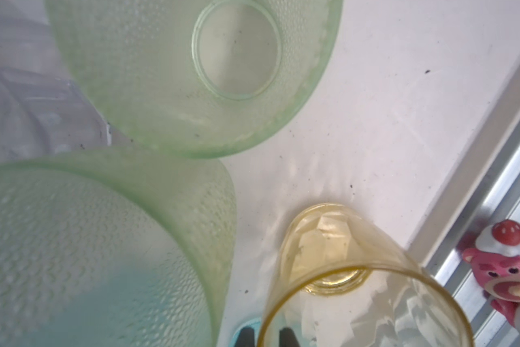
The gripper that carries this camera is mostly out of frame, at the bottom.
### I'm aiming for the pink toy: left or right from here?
right

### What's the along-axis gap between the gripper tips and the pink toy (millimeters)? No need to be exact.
42

